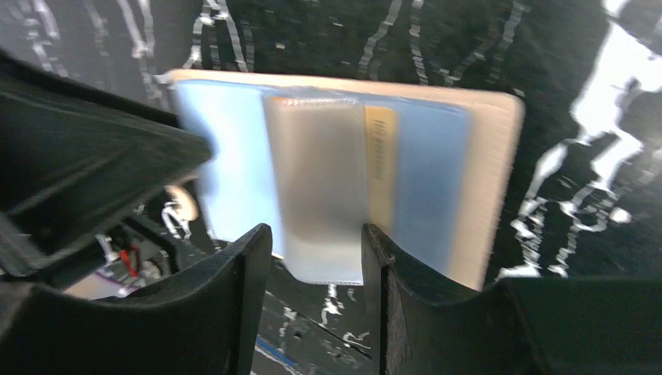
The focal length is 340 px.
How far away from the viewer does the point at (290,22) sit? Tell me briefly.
That's 5.2 in.

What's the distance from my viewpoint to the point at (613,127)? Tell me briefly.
It's 3.8 in away.

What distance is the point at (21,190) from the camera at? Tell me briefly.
The depth is 4.7 in.

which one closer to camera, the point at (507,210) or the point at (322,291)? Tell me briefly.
Should be the point at (507,210).

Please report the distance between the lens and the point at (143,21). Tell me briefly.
About 6.8 in.

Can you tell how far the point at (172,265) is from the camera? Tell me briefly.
11.5 in.

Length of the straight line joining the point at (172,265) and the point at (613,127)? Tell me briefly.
Approximately 12.0 in.

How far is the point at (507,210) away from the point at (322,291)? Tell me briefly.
~4.6 in

